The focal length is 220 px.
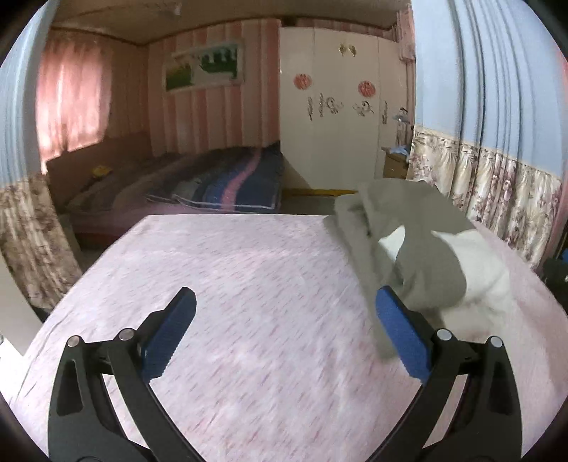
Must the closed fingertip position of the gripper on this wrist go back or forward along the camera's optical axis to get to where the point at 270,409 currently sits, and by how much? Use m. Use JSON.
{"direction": "forward", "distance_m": 0.025}

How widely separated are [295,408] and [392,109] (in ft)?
9.57

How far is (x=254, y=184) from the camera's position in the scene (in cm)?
140.2

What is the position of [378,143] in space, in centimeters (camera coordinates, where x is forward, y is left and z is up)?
(239.4, -115.4, 104.6)

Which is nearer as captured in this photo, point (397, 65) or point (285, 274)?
point (285, 274)

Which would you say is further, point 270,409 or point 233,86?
point 233,86

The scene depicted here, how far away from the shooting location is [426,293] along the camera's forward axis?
0.18m

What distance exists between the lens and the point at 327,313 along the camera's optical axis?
0.875 ft

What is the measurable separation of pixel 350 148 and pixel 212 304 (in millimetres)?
2577

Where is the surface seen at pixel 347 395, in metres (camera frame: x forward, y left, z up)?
(0.164, -0.062, -0.166)

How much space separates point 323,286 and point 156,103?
12.319ft

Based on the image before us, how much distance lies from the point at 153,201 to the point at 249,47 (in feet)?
8.53

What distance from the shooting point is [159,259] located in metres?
0.37

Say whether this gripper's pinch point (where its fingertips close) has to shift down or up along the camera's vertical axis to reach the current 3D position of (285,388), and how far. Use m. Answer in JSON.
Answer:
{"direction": "down", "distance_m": 0.126}

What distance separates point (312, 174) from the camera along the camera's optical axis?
2629mm

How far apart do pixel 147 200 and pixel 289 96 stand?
1881mm

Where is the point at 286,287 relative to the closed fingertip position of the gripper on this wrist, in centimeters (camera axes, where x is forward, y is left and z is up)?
(18.5, -0.3, -5.2)

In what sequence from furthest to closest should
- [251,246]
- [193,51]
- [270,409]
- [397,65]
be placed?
[193,51] → [397,65] → [251,246] → [270,409]

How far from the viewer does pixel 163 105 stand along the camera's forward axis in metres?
2.66

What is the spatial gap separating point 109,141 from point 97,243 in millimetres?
1549

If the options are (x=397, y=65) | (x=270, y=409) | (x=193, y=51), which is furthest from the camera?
(x=193, y=51)

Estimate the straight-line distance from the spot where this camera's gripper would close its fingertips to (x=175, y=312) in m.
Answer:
0.07

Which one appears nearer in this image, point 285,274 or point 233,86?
point 285,274

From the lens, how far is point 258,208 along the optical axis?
1.29m

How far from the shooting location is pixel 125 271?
1.075ft

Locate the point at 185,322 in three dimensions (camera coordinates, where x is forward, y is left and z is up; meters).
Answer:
(0.091, 0.048, -0.046)

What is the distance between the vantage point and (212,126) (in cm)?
288.3
